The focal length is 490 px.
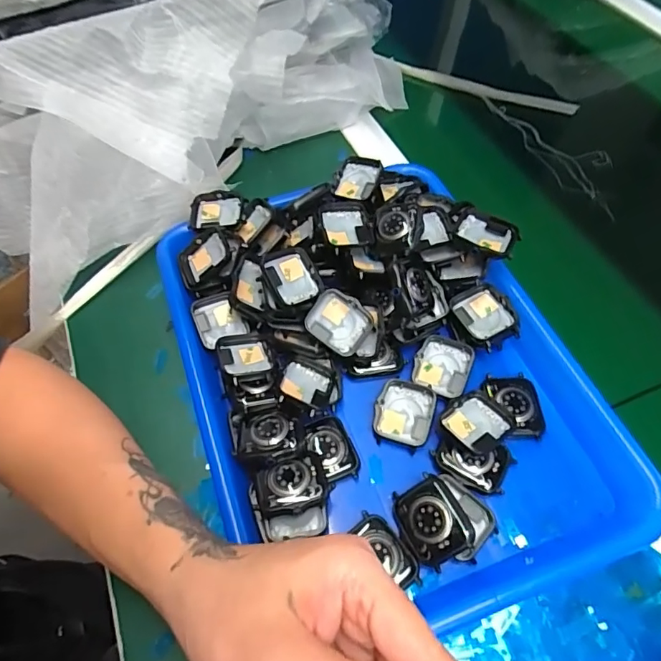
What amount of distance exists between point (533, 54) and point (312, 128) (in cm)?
50.2

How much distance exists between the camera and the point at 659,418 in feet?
1.68

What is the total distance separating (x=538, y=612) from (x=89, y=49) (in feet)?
1.54

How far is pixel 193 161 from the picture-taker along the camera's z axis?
0.38m

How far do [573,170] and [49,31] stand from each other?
0.46 m

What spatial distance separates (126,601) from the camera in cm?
28.3

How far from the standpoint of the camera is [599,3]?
65.0 centimetres

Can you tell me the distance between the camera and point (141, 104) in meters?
0.36

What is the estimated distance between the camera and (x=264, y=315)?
0.35 m

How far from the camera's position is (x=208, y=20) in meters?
0.38

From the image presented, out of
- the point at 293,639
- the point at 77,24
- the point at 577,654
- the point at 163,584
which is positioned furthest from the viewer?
the point at 77,24

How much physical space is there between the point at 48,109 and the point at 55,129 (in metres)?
0.01

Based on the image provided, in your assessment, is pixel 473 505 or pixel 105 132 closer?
pixel 473 505

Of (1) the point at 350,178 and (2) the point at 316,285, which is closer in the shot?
(2) the point at 316,285

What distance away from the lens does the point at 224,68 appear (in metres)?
0.37

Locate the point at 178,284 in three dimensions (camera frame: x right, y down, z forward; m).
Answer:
(-0.120, -0.037, 0.377)

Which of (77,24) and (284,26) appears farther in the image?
(284,26)

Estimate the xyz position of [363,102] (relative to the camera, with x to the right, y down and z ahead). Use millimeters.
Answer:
(33, -231, 491)

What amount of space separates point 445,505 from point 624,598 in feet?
0.37

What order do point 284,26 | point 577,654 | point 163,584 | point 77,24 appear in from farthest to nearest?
point 284,26, point 77,24, point 577,654, point 163,584

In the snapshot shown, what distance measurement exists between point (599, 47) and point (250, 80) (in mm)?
605

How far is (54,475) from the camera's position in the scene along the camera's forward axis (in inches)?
10.34

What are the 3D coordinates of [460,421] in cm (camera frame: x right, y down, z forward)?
(8.6, 6.0, 33.1)
